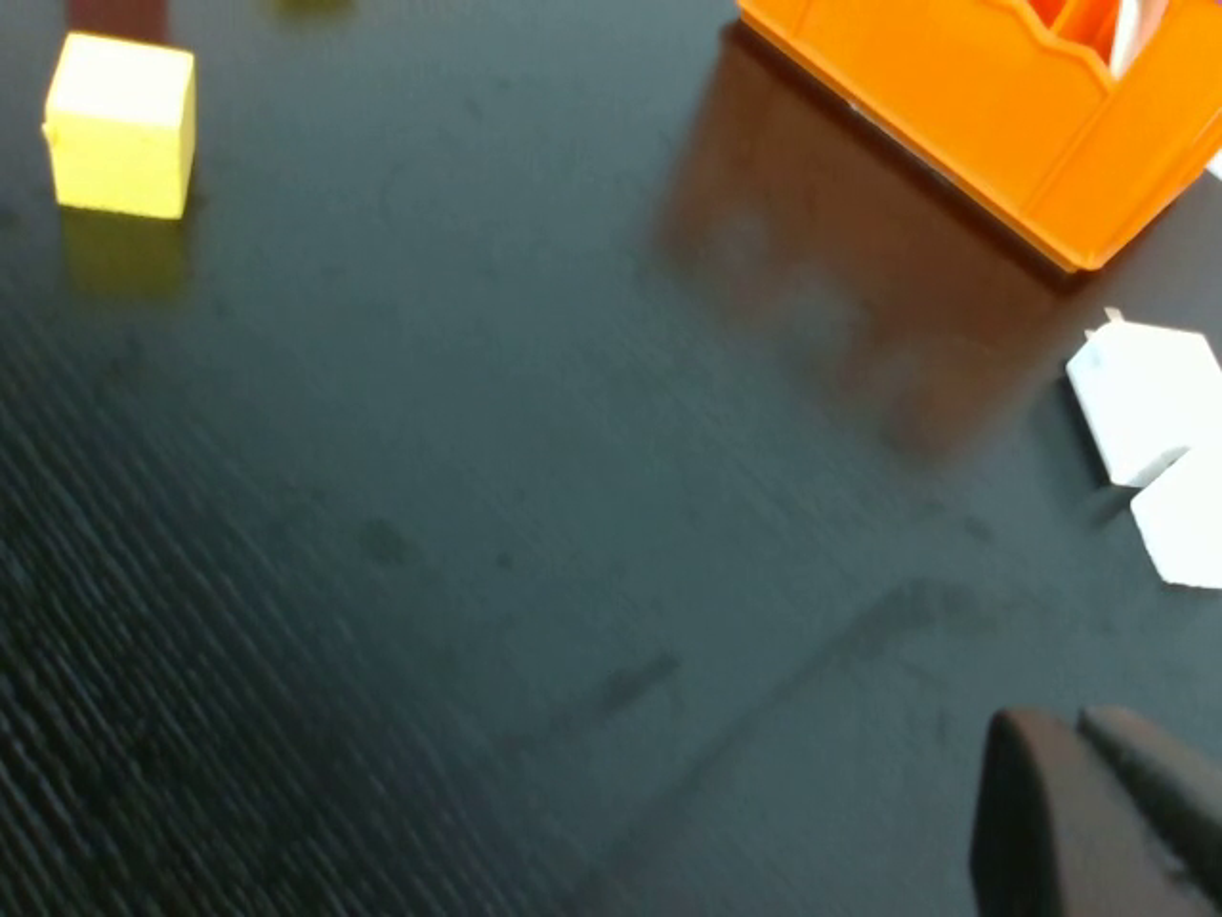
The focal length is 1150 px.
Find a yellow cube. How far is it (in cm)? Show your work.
Location: (121, 104)
Opposite edges: (109, 211), (131, 43)
Size in the image = √((131 - 109)² + (211 - 43)²) = 169 px
True size ≈ 4.8 cm
Distance from the camera = focal length × true size / size in the image = 1150 × 4.8 / 169 = 32.7 cm
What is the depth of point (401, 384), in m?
0.340
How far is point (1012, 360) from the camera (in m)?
0.427
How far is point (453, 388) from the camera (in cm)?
34.5
